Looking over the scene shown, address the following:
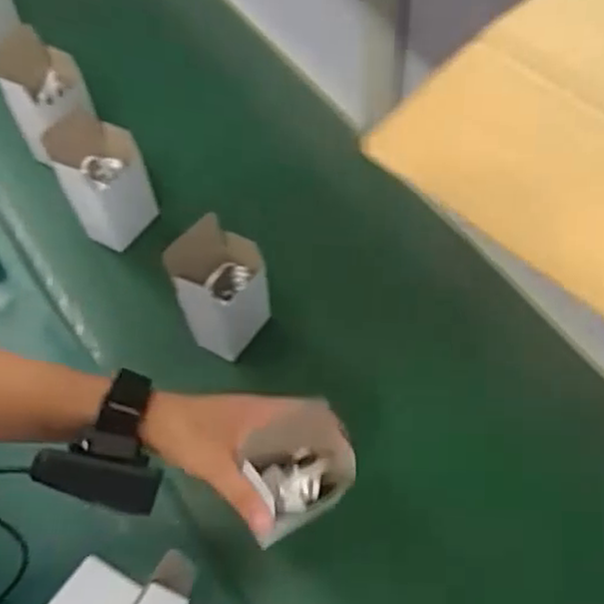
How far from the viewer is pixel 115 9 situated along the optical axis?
199.3cm

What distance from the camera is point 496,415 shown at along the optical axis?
586 mm

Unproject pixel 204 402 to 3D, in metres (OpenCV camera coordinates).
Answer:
(-0.060, 0.069, 0.465)

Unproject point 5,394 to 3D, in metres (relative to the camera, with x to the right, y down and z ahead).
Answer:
(-0.173, 0.059, 0.445)

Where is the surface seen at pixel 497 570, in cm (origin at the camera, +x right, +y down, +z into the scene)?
(16.5, 22.6, 55.0)

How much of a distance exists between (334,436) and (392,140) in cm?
26.5

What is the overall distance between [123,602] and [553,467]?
0.355m

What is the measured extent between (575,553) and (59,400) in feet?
1.342

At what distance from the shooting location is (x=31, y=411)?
450 millimetres

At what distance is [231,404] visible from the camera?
1.531 ft

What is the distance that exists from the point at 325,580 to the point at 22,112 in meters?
0.577

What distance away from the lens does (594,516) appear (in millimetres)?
542

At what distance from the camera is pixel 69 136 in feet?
2.348

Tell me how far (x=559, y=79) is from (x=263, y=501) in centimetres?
31.8

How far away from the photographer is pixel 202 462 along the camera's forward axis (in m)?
0.453

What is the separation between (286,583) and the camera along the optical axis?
56.5 cm

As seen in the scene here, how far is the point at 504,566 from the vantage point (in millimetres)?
550

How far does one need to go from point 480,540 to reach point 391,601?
89mm
